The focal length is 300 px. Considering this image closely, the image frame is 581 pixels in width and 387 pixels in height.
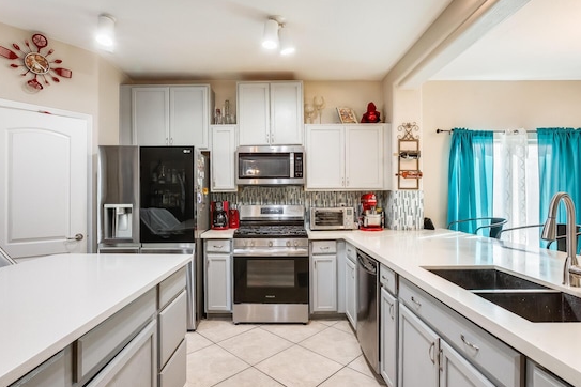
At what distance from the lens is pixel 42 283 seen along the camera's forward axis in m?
1.19

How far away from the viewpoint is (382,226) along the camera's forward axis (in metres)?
3.47

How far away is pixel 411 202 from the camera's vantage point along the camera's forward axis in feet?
11.1

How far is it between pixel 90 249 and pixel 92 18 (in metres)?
1.99

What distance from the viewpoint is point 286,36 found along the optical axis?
2.43 meters

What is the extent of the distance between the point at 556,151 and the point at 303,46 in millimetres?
3265

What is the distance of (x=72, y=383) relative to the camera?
2.72 ft

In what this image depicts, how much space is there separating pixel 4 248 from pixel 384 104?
396 cm

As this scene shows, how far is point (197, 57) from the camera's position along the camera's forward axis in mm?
3014

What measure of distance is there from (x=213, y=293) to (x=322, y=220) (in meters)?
1.38

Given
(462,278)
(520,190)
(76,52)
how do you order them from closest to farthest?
(462,278) < (76,52) < (520,190)

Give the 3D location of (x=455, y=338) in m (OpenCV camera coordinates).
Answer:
(0.63, 0.56, 1.19)

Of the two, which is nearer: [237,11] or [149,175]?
[237,11]

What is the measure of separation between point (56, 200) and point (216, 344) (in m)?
1.91

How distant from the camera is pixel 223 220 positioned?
11.1ft

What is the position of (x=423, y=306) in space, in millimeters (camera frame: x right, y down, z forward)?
(625, 537, 1458)

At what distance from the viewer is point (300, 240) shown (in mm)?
2995

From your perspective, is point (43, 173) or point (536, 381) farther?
point (43, 173)

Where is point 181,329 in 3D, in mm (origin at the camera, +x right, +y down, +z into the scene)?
(-637, 791, 1713)

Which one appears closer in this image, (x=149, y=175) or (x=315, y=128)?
(x=149, y=175)

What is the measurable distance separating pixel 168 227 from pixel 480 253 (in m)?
2.51

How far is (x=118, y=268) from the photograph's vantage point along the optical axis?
4.80ft

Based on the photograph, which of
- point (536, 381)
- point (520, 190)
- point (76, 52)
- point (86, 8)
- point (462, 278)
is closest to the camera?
point (536, 381)
